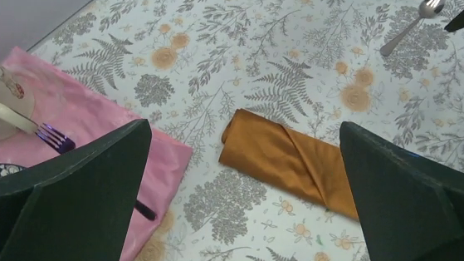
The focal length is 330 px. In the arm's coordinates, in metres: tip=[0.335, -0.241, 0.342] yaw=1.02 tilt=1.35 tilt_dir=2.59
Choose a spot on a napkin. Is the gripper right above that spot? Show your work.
Napkin: pixel (287, 160)
Spot straight below the gripper: (240, 211)
Error right in the image ~ 0.063 m
Error up in the image ~ 0.066 m
Image right, in the arm's axes = (cos(yaw), sin(yaw)) = (cos(1.02), sin(1.02)) = (0.523, 0.852)
Image up, in the arm's axes = (-sin(yaw), cos(yaw)) = (-0.852, 0.523)
Move = error right * image right + error up * image up = 0.063 * (0.523, 0.852) + 0.066 * (-0.852, 0.523) = (-0.023, 0.088) m
Target = tip + move = (0.335, -0.241) + (-0.023, 0.088) = (0.312, -0.153) m
Distance to move = sqrt((-0.023)**2 + 0.088**2) = 0.091 m
Lined up (within 0.02 m)? 0.091 >= 0.02, so no
